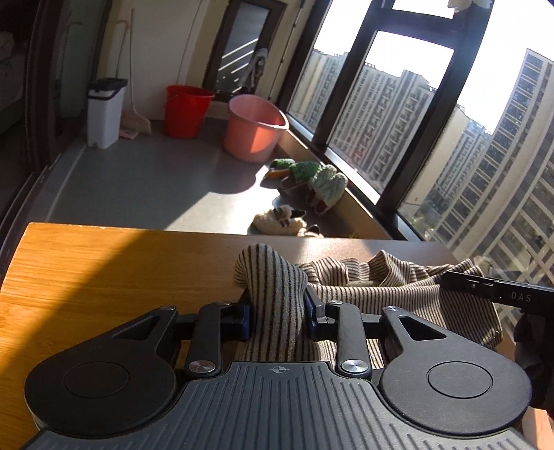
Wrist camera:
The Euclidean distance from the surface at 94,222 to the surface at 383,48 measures 1.7m.
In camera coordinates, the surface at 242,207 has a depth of 1.3m.
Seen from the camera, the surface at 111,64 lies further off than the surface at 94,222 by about 0.3m.
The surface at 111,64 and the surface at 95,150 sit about 0.6m from each other.
